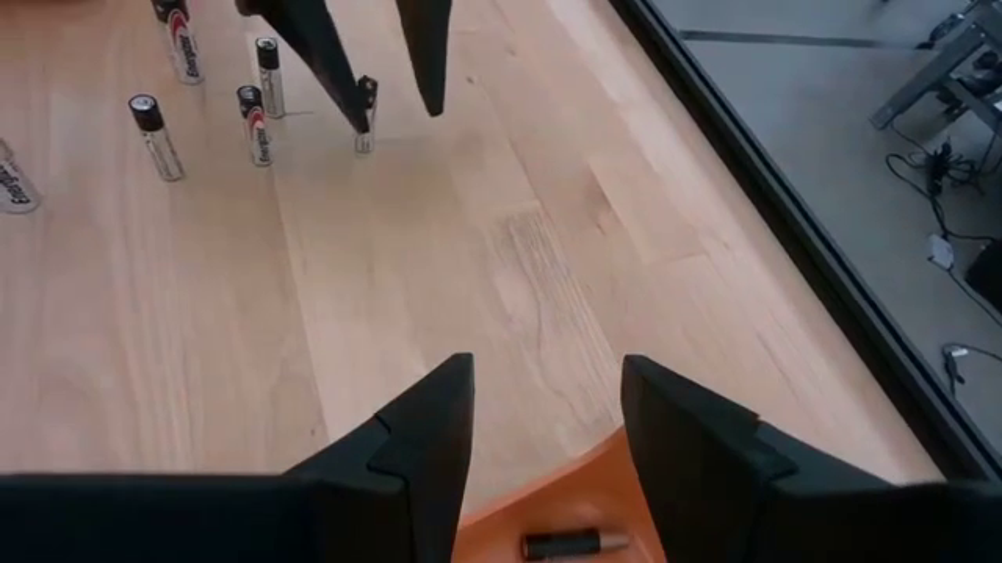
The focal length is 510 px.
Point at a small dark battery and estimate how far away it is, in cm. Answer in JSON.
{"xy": [248, 93], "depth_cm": 21.8}
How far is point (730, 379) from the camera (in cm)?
25.3
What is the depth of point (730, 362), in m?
0.259
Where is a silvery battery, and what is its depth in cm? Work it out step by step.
Location: (270, 68)
Opposite edges: (266, 39), (275, 118)
Size in pixels = sqrt((275 - 266)^2 + (118 - 39)^2) = 80 px
Physical size ≈ 4.0 cm
Distance = focal length * physical size / size in pixels = 510 * 4.0 / 80 = 25.5 cm
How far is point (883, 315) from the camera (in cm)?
27.9
